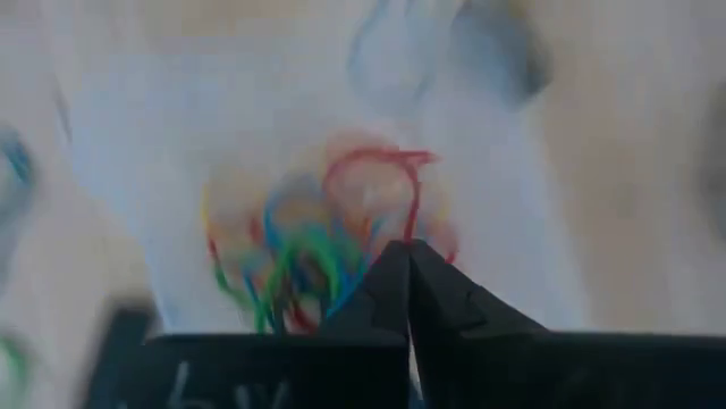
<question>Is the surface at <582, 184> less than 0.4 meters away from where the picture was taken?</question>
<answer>Yes</answer>
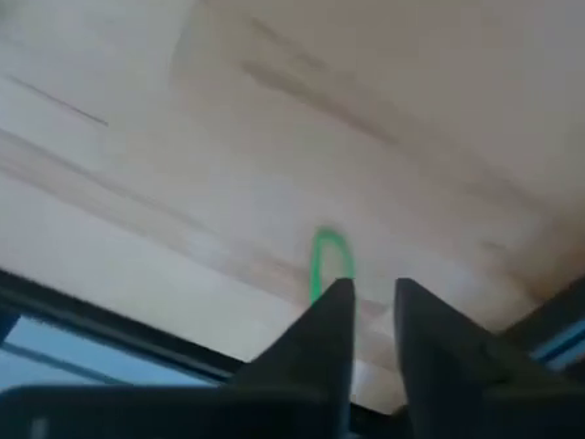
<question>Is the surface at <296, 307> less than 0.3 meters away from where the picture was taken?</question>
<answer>Yes</answer>
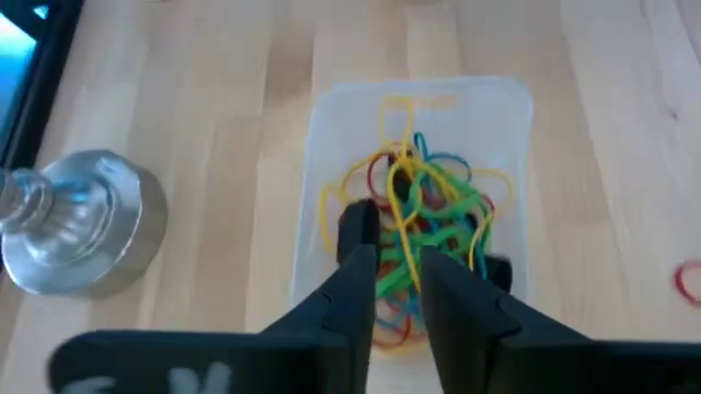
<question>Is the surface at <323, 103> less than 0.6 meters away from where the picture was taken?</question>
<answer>Yes</answer>
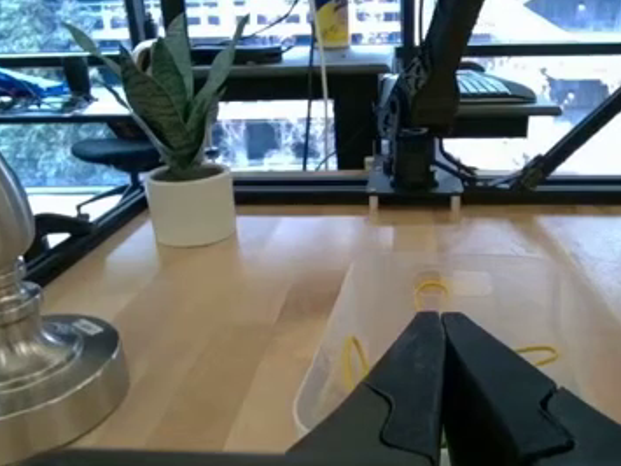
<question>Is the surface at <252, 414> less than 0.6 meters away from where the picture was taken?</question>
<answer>Yes</answer>
